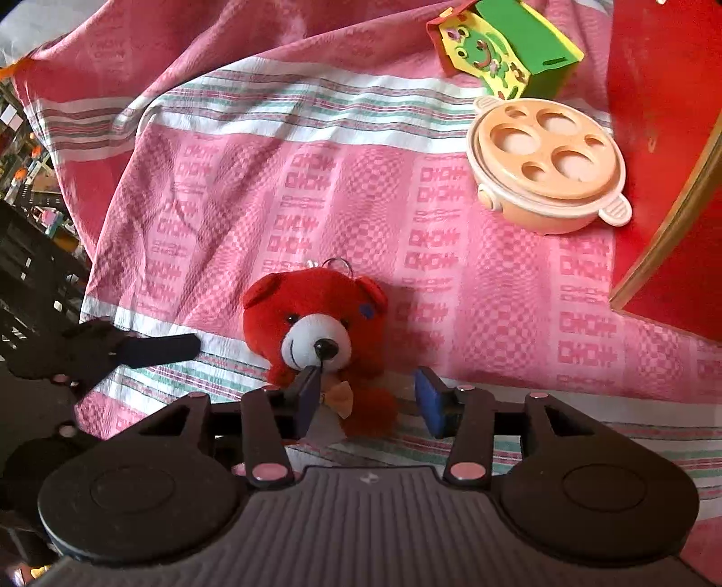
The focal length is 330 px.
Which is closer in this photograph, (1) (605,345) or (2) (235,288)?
(1) (605,345)

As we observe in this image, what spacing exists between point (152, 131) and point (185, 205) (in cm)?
9.4

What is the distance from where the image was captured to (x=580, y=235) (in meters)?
0.199

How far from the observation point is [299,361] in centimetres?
15.5

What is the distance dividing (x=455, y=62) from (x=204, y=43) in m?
0.232

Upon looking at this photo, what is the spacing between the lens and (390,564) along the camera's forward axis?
37mm

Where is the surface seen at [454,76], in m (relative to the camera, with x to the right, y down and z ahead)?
(0.080, -0.205, 0.266)

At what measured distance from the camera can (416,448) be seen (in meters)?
0.186

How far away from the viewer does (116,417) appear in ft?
0.747

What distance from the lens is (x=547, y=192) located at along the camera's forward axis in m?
0.167

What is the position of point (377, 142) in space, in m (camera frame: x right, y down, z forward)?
(0.007, -0.127, 0.266)

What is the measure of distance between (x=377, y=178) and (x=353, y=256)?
0.224ft

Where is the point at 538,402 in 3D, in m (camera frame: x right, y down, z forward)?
(0.047, 0.031, 0.082)

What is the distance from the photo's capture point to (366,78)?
0.904ft

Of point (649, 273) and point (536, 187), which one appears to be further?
point (536, 187)

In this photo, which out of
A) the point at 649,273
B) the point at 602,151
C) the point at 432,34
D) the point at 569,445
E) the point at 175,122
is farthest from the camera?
the point at 175,122

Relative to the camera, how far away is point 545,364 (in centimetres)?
18.0

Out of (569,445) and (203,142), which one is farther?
(203,142)

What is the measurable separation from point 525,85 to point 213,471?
27.5cm

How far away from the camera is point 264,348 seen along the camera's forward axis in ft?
0.617

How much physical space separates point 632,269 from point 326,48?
29.1 cm

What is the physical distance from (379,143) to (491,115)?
3.96 inches

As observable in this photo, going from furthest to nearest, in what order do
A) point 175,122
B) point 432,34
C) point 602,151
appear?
point 175,122, point 432,34, point 602,151
